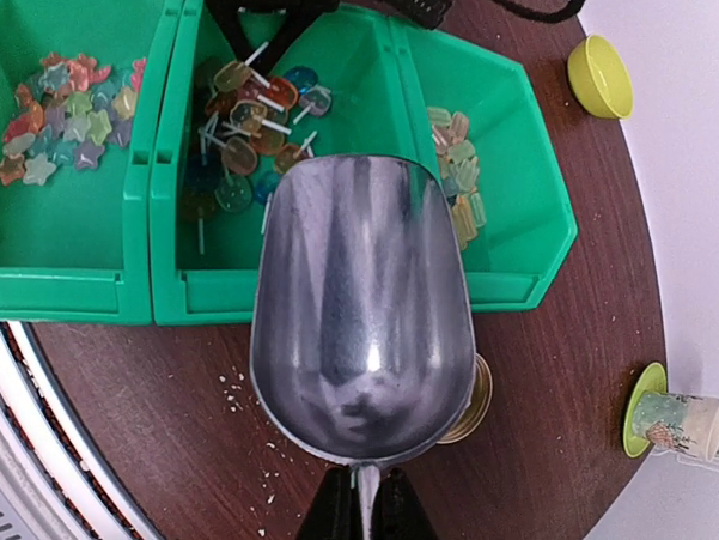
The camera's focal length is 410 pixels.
How far apart, point to point, are the surface at (474, 487) and the surface at (328, 183)?
Answer: ~0.370 m
what depth is the surface at (474, 487) at
Answer: ~0.358 m
Please identify which of the surface at (663, 208) and the surface at (241, 173) is nearest the camera.
Answer: The surface at (241, 173)
Now determine: the surface at (328, 183) or the surface at (434, 95), which is farther from the camera?
Answer: The surface at (434, 95)
How far from the camera would you say the surface at (428, 73) is?
Answer: ~0.264 m
Guess how far the surface at (364, 262) is from the lens.
Answer: ~0.102 m
